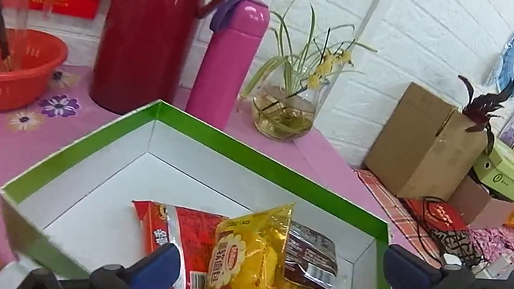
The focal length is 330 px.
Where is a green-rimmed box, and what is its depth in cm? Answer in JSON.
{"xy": [68, 210], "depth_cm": 23.9}
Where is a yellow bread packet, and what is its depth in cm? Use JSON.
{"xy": [246, 267], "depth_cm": 20.5}
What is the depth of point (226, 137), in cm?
32.6
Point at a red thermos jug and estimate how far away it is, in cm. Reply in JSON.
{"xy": [158, 4], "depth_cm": 35.0}
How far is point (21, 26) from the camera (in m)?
0.29
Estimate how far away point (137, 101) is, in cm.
40.4
